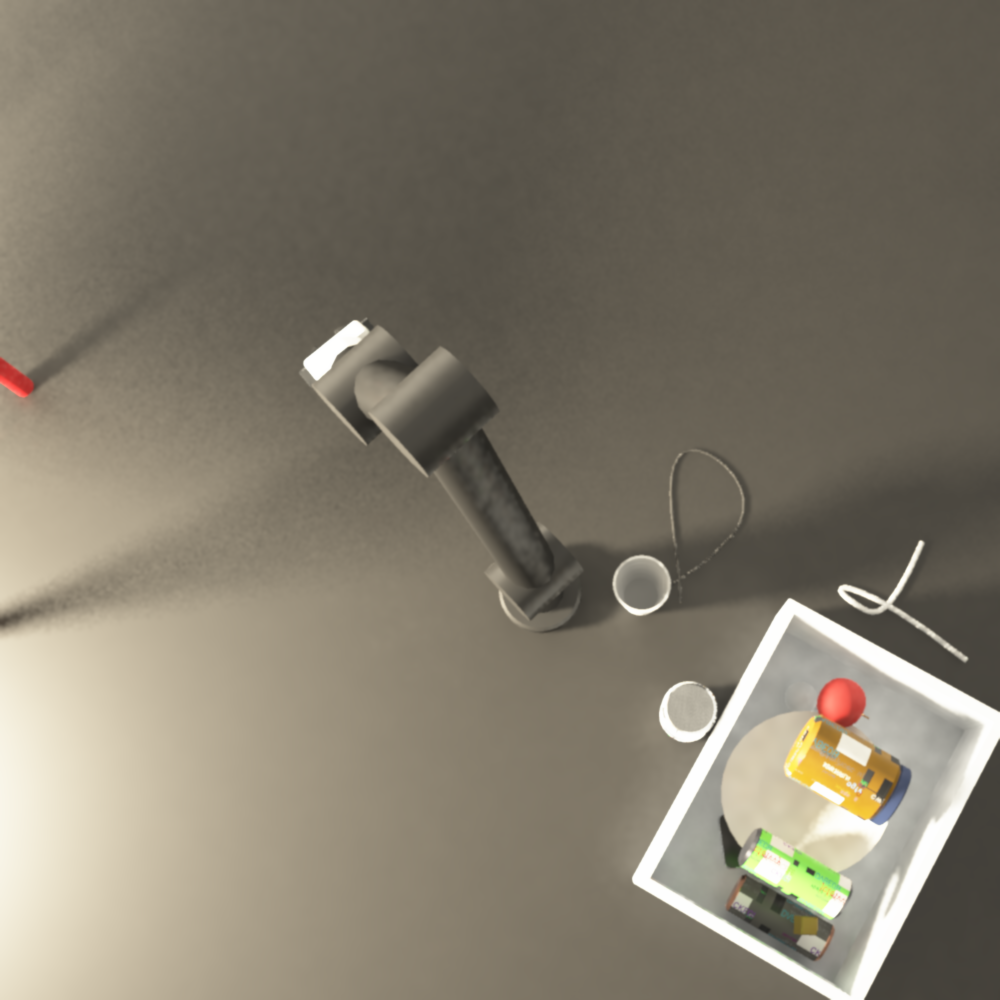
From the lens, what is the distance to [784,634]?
2.142 metres

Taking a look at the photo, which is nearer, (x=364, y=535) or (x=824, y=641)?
(x=824, y=641)

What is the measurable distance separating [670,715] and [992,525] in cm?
53.5

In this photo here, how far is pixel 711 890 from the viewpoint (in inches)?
81.97

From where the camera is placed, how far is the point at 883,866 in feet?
6.798

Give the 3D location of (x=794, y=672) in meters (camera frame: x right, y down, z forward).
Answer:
(0.396, 0.232, 2.131)

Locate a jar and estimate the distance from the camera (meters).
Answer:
(688, 711), 1.999 meters

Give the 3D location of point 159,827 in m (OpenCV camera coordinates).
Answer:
(-0.463, 0.445, 2.155)

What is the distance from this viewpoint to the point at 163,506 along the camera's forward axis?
7.365 feet

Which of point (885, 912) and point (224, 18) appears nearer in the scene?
point (885, 912)

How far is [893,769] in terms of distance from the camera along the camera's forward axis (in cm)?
191.1

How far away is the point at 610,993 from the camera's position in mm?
2068

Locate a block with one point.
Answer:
[805,925]

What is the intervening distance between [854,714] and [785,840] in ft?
0.598

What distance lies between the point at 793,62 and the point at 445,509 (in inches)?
32.60

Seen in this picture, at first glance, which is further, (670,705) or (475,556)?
(475,556)

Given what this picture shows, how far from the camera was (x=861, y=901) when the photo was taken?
206.5cm

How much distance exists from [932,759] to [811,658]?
204 mm

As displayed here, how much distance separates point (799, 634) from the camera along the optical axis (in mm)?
2102
